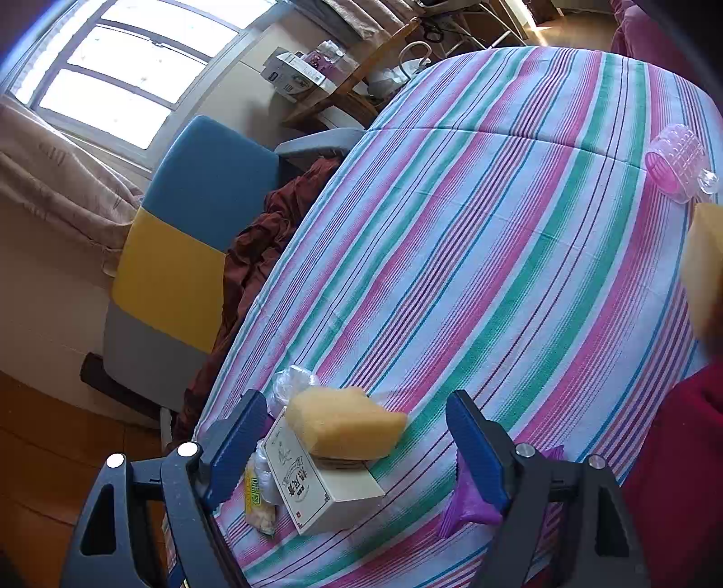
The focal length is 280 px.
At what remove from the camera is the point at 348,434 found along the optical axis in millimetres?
161

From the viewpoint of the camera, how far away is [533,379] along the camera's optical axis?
0.456 feet

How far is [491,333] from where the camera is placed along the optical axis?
170 millimetres

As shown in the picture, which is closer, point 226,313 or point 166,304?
point 226,313

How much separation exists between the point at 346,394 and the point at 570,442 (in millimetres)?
158

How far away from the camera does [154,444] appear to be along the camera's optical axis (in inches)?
47.84

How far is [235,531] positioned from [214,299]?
2.619ft

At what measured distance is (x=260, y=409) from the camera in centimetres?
10.1

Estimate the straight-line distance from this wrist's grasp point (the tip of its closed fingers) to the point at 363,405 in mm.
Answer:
65

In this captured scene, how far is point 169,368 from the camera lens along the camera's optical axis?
948mm

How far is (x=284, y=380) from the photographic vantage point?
26.1 cm

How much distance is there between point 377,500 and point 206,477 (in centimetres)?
16.3

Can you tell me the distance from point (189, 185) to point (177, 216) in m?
0.113

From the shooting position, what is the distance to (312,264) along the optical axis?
0.358 m

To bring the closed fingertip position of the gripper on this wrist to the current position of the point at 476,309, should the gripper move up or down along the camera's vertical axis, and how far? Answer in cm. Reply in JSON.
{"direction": "up", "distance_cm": 4.1}

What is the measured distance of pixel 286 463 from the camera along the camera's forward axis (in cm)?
19.2

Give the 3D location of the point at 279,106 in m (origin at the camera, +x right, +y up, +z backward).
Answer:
(-0.345, 0.944, -0.962)

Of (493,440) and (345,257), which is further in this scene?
(345,257)

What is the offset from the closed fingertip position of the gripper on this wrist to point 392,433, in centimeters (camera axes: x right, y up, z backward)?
(2.4, -4.5, -5.1)

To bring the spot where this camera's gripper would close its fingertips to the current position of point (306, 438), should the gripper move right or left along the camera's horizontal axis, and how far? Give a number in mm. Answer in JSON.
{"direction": "left", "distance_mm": 31}

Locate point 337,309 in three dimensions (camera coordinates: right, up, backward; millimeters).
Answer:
(-19, 7, -294)

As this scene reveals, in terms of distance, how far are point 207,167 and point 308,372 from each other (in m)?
0.852

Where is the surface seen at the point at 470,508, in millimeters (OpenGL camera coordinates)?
(56, -93, -103)

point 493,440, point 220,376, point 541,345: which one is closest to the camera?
point 493,440

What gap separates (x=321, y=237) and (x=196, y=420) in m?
0.481

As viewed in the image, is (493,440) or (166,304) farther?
(166,304)

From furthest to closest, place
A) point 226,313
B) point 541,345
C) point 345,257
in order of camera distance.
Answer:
1. point 226,313
2. point 345,257
3. point 541,345
